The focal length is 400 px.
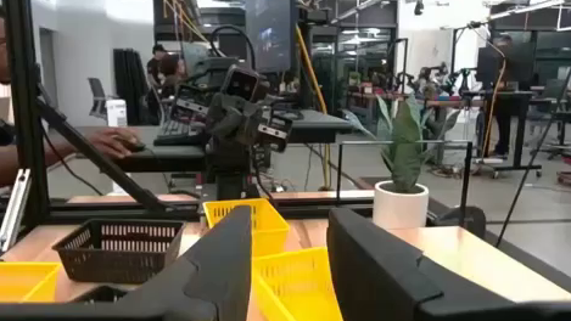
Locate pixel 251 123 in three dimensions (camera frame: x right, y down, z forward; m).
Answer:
(-0.049, -0.053, 0.553)

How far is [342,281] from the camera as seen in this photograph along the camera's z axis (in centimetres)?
9.4

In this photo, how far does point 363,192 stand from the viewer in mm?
909

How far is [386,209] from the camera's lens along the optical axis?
70.9cm

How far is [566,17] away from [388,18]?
82.45 inches

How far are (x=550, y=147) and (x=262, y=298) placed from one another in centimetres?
520.5

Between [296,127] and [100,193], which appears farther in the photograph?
[296,127]

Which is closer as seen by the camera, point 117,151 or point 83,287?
point 83,287

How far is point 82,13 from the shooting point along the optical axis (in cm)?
460.0

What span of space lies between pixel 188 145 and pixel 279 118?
1.965ft

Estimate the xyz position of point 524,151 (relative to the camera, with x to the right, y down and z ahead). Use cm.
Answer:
(266.8, -10.7, 460.8)

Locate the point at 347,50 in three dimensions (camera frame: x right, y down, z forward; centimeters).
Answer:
(80.8, -145.6, 524.0)

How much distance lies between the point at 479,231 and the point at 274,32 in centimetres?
76.2

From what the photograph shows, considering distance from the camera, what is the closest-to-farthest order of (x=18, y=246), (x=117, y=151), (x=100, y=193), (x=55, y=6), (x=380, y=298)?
(x=380, y=298), (x=18, y=246), (x=100, y=193), (x=117, y=151), (x=55, y=6)

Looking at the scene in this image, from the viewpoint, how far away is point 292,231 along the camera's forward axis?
71.1cm

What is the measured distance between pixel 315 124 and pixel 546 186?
3721mm

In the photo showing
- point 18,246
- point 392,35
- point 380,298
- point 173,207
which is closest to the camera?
point 380,298

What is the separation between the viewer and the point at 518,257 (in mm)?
2484

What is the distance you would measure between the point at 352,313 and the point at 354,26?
5478 millimetres

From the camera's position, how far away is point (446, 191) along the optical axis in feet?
11.988

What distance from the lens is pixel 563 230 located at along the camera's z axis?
9.510ft

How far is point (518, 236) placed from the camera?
2.782 m

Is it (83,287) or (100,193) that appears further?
(100,193)
